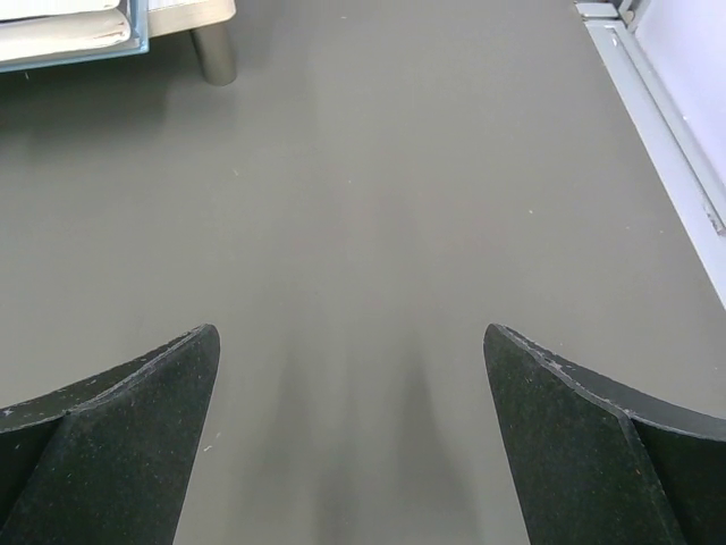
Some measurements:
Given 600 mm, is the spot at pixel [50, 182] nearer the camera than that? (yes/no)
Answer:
Yes
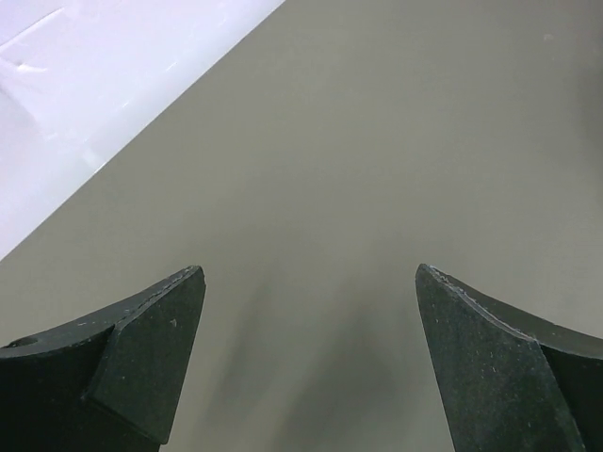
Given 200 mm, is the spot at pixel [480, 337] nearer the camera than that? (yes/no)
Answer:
Yes
